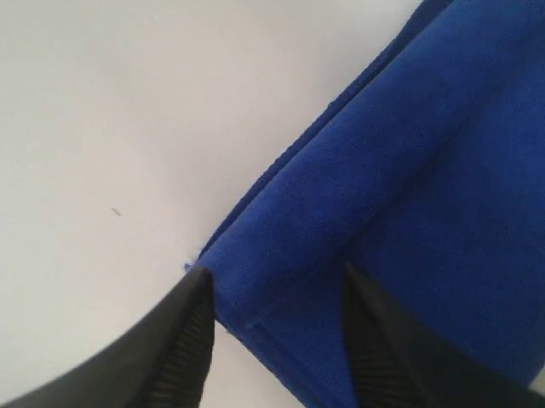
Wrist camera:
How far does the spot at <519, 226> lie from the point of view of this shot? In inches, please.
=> 6.3 in
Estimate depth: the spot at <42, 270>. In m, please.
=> 0.220 m
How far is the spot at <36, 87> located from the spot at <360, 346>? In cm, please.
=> 23.9 cm
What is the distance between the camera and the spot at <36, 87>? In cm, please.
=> 24.9 cm
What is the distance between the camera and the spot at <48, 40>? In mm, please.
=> 257 mm
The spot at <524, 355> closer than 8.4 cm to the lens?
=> no
